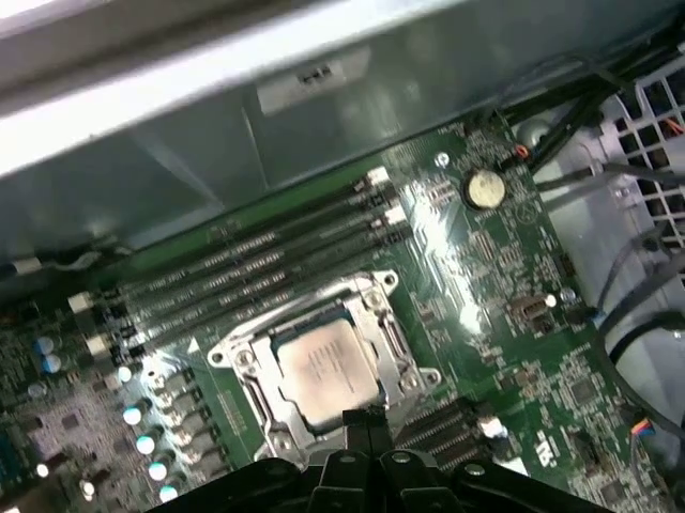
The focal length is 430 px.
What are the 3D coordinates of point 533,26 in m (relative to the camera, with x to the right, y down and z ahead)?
(0.064, -0.077, 0.138)

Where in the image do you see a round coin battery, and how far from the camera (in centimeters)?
(484, 189), 22.1 centimeters

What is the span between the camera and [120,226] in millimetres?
166

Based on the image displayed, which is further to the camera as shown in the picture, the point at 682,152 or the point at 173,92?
the point at 682,152

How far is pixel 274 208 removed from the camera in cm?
21.4

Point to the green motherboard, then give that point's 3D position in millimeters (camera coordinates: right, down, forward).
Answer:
(503, 322), at (87, 33, 227)

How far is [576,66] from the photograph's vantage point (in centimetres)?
22.6

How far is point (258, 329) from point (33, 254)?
3.82 inches

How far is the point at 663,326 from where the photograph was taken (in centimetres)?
24.3

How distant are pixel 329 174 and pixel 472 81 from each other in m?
0.080

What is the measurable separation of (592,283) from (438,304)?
0.329 feet

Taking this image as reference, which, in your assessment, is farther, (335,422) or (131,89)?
(335,422)

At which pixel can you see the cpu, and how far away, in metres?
[322, 367], 0.207 metres

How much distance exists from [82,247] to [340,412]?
13.8cm

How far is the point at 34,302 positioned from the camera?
0.656 feet

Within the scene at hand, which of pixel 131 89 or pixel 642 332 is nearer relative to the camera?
pixel 131 89

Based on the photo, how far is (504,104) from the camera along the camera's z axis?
0.236 m

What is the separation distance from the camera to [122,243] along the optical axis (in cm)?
19.5

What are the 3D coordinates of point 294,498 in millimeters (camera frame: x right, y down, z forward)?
(-10, 54, 95)

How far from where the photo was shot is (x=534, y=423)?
0.227 m
